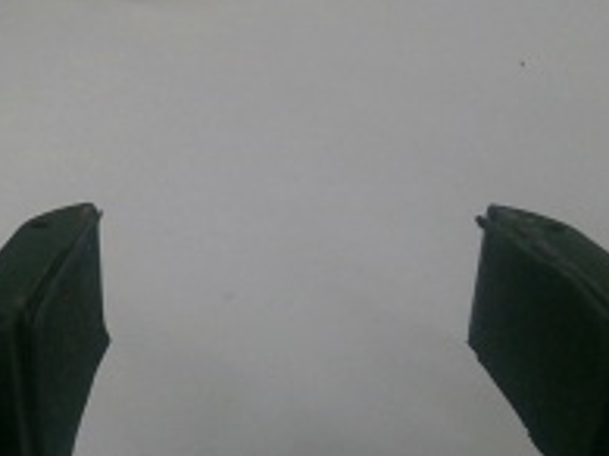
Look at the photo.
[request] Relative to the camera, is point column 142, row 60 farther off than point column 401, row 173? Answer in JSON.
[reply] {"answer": true}
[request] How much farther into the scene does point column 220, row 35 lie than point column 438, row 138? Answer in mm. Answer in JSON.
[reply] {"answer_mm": 50}
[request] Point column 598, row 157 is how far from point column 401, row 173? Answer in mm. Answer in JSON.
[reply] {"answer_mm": 57}
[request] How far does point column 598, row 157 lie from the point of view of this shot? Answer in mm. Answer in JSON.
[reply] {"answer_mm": 207}
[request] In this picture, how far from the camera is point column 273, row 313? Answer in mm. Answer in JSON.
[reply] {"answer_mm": 168}
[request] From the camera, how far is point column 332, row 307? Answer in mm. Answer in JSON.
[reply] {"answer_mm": 169}
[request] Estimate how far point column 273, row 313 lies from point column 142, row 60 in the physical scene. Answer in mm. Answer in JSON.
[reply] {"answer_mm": 133}
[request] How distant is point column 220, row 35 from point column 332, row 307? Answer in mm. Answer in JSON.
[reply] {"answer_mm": 141}
